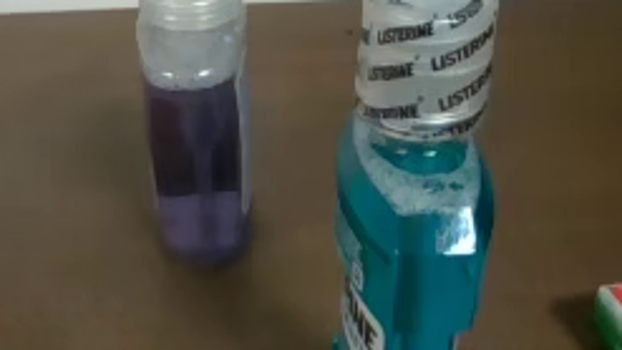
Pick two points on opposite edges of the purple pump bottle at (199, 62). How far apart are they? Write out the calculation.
True size ~ 4.0 cm
Endpoints: (145, 69), (243, 58)
Apparent size = sqrt((243 - 145)**2 + (69 - 58)**2) = 99 px
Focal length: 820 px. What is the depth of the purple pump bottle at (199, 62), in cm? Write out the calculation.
Depth = focal length * true size / apparent size = 820 * 4.0 / 99 = 33.1 cm
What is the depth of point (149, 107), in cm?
33.9
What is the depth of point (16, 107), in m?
0.50
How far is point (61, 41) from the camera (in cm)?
57.5
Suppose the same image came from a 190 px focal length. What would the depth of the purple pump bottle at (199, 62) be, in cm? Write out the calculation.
Depth = focal length * true size / apparent size = 190 * 4.0 / 99 = 7.7 cm
